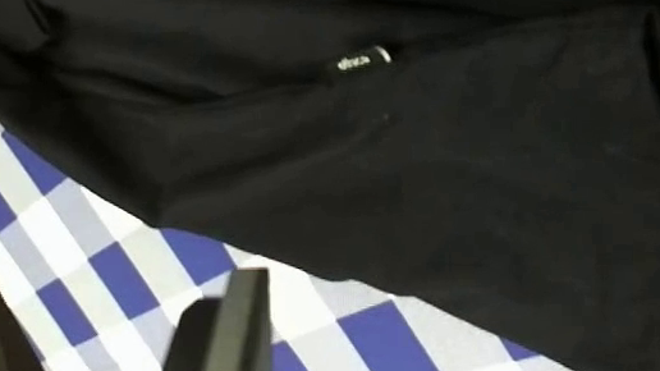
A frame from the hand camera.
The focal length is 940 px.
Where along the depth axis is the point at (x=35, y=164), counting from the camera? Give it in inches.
20.8
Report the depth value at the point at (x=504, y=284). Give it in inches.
13.8
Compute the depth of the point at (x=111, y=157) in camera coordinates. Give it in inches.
17.7
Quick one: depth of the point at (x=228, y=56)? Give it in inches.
14.6
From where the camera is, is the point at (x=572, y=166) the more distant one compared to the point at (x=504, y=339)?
No
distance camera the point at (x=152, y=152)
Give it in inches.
17.3
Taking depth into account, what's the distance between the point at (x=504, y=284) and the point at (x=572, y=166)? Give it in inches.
2.6
